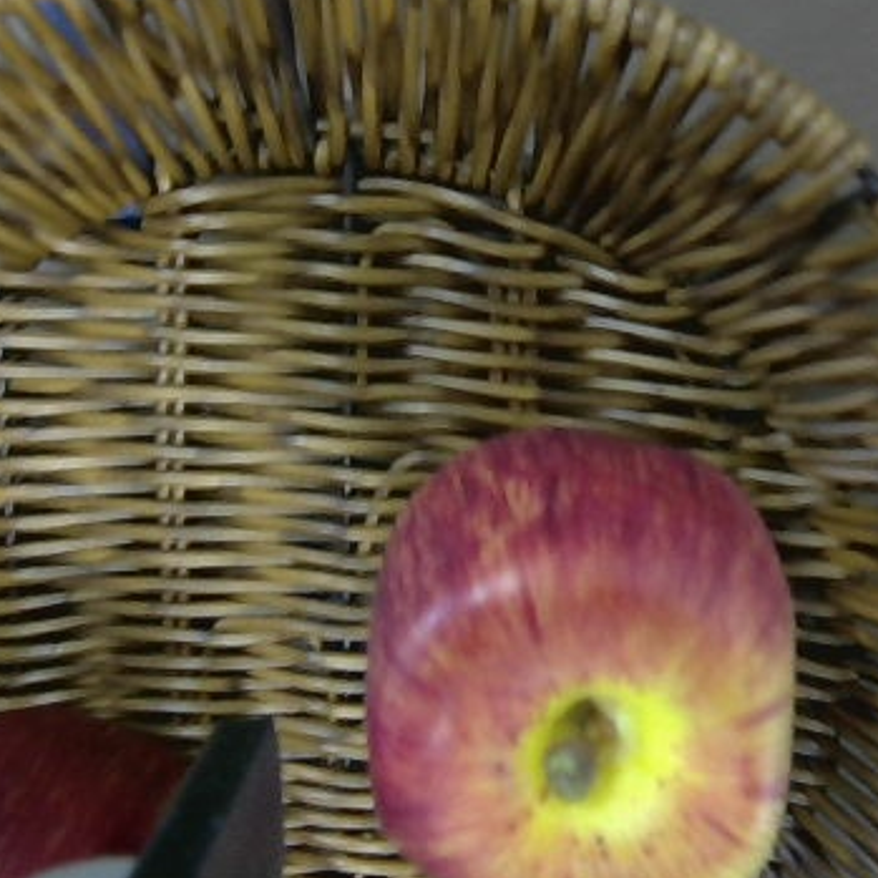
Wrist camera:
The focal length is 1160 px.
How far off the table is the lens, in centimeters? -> 19.8 cm
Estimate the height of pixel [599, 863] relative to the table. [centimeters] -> 7.2 cm
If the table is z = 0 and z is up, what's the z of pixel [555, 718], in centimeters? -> 7.0 cm
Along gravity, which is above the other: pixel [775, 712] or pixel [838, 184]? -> pixel [775, 712]
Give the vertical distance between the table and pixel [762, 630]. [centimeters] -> 6.3 cm
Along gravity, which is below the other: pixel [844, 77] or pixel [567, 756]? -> pixel [844, 77]
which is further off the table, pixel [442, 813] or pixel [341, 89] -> pixel [442, 813]
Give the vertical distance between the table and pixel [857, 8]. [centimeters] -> 0.0 cm
